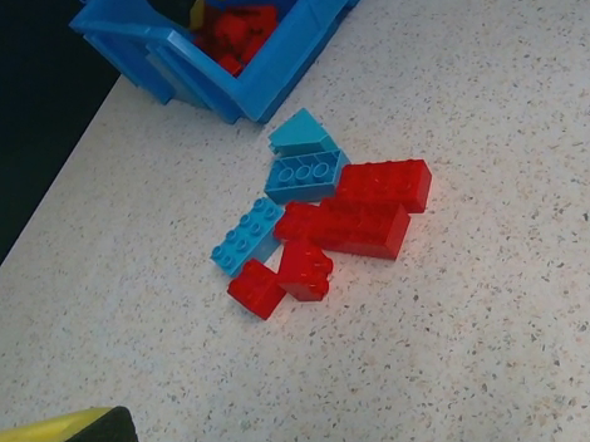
The side-to-side move that centers the gripper on the blue brick seen at (251, 239) is 0.089 m to the left.
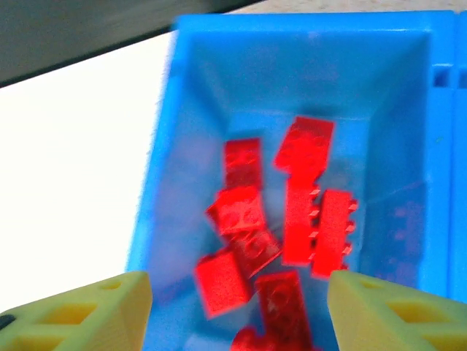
The side-to-side move that centers the gripper on the blue tray seen at (372, 73) is 0.083 m to the right.
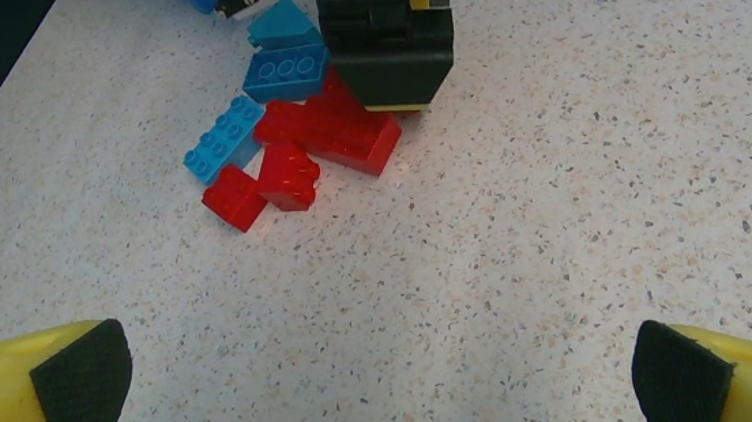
The side-to-side move that centers the gripper on the blue brick seen at (229, 143) is 0.102 m to the left.
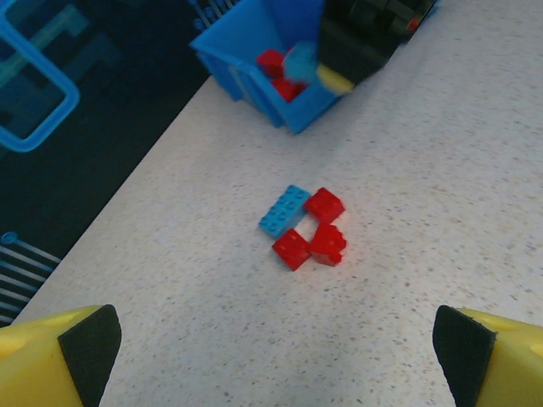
The side-to-side move that centers the gripper on the red lego seen at (291, 246) is 0.015 m to the right.
